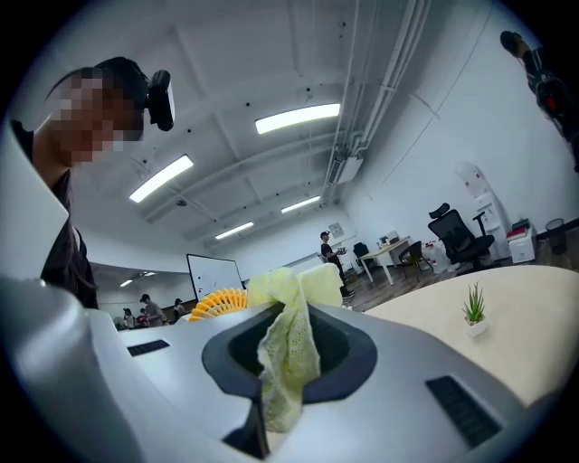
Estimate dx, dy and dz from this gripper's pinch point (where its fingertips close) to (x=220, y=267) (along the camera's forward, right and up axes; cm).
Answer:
(199.7, -119.4, -47.7)

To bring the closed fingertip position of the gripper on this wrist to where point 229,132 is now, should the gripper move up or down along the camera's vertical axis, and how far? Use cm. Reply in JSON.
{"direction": "up", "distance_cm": 195.7}

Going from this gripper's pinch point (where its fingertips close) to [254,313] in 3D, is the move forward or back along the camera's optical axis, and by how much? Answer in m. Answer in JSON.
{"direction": "back", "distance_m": 0.026}

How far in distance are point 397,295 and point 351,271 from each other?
8.998ft

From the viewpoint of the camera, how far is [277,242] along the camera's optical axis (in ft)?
16.79

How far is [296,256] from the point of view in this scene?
4.95 meters

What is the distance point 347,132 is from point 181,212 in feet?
15.25

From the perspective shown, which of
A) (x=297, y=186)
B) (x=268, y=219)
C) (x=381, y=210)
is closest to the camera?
(x=381, y=210)

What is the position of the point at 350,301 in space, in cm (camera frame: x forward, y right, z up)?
(289.5, 136.3, -155.1)

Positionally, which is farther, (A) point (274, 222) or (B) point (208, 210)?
(A) point (274, 222)

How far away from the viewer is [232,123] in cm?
191.5

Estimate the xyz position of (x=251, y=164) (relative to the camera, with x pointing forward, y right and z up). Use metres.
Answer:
(2.856, -0.922, 1.631)

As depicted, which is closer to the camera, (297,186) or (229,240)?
(297,186)

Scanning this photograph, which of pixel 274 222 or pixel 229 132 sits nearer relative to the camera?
pixel 229 132

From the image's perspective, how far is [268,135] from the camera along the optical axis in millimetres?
2415

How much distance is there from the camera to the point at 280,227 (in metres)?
5.28

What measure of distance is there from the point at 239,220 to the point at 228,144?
105.20 inches

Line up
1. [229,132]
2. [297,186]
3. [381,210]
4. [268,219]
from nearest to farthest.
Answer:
1. [229,132]
2. [381,210]
3. [297,186]
4. [268,219]

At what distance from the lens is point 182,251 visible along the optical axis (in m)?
3.74

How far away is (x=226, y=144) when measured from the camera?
7.393 feet

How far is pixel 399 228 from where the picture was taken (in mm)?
2882

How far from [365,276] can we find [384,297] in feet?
7.29

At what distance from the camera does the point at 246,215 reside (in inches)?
176.45

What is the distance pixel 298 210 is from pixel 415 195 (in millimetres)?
3800

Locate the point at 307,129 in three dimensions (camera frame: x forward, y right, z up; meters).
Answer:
(2.546, 0.322, 2.308)

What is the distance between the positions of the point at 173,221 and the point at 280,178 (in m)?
3.38

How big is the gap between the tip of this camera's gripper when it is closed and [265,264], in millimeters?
4987
